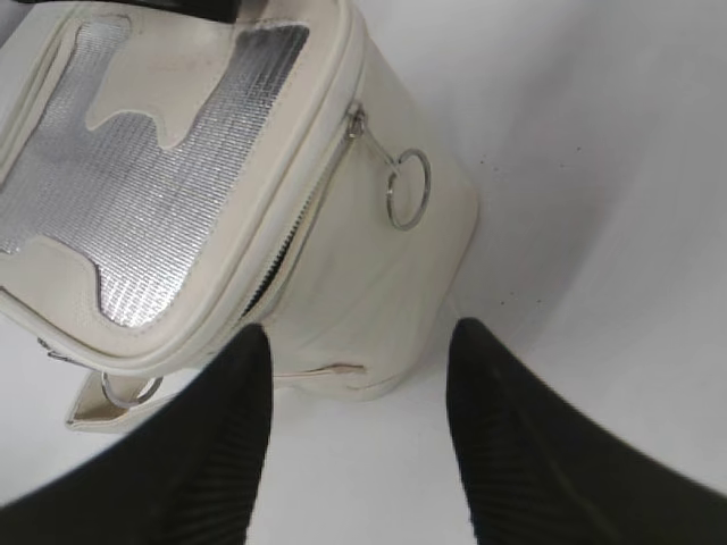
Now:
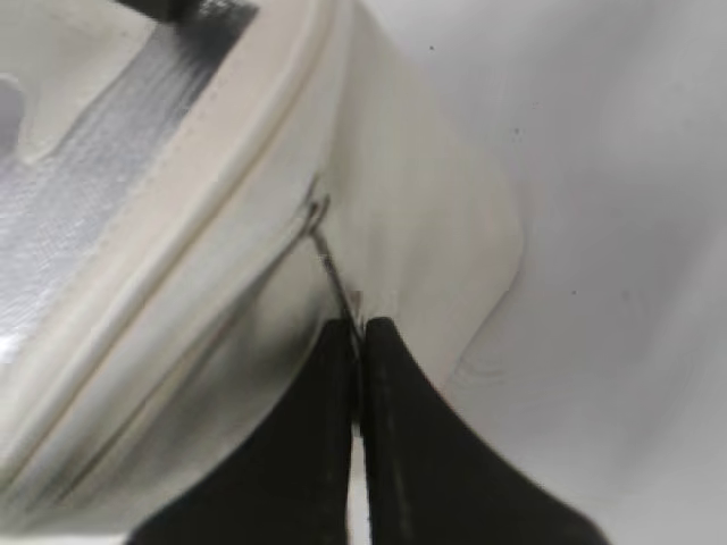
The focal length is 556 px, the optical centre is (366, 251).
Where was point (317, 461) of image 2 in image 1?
on the gripper
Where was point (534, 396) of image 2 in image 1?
hidden
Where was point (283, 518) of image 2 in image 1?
on the gripper
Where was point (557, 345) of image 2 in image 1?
hidden
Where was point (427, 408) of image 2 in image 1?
on the gripper
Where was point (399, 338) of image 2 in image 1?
on the gripper
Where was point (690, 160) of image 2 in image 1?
[584, 235]
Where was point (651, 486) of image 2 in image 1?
hidden
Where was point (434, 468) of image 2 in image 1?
on the gripper
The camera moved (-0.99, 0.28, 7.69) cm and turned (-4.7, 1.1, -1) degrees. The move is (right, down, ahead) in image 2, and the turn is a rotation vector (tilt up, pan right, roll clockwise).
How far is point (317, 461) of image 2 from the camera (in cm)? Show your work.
In image 1: it moves with the camera, so can't triangulate
Depth by eye ≈ 7.1 cm
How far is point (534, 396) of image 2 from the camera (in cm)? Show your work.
In image 1: hidden, so can't triangulate
Depth by eye ≈ 18.6 cm
